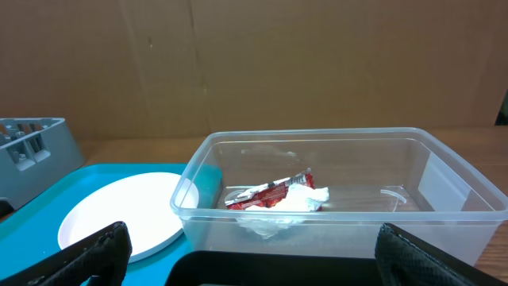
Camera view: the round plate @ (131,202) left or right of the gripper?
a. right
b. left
b
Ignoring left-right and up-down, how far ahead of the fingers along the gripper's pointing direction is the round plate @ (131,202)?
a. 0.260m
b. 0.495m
a
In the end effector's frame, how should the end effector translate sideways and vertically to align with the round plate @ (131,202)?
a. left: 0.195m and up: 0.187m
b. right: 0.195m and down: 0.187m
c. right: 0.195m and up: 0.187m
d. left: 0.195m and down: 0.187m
d
